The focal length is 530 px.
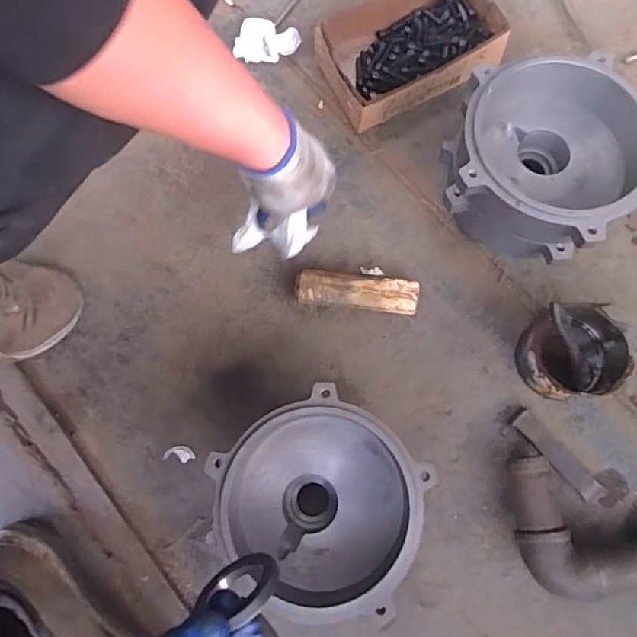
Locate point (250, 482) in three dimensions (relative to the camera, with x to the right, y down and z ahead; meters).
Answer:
(-0.070, 0.169, 0.558)

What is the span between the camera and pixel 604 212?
48.7 centimetres

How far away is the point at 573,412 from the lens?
617 millimetres

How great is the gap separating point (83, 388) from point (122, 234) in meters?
0.203

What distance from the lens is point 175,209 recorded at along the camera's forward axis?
708mm

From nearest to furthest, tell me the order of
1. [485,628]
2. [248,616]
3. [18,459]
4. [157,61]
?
1. [248,616]
2. [157,61]
3. [485,628]
4. [18,459]

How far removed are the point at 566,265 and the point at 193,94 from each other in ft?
1.681

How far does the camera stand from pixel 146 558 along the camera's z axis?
0.611 metres

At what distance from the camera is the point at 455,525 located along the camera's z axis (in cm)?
59.9

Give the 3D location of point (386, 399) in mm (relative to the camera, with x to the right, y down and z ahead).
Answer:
(82, 96, 633)

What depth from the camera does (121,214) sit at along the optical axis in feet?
2.334

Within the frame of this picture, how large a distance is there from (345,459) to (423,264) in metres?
0.265

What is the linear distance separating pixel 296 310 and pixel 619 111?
16.52 inches

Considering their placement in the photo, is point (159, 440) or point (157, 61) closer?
point (157, 61)

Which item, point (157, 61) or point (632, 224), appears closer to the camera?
point (157, 61)

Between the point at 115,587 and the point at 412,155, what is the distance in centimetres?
63.5

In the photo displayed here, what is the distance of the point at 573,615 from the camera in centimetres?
57.3

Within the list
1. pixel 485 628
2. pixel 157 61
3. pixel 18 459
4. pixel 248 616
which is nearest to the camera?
pixel 248 616

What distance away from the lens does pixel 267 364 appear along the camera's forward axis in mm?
655

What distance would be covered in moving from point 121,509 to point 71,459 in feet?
0.278

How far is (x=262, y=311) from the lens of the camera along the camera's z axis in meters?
0.671

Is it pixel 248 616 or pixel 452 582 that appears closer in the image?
pixel 248 616

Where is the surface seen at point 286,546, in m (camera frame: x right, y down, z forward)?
(-0.032, 0.233, 0.552)
